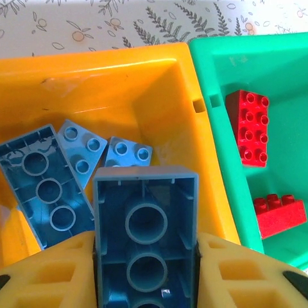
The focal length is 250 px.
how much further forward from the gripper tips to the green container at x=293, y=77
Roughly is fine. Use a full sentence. In the pointing direction, the distance still to close between the jaws and the green container at x=293, y=77 is 13 cm.
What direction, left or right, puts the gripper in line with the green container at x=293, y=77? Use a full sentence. To line up with the green container at x=293, y=77, the gripper must shift right.
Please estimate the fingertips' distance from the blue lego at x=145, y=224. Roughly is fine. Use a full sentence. From the end effector fingertips to the blue lego at x=145, y=224 it is 2 cm.
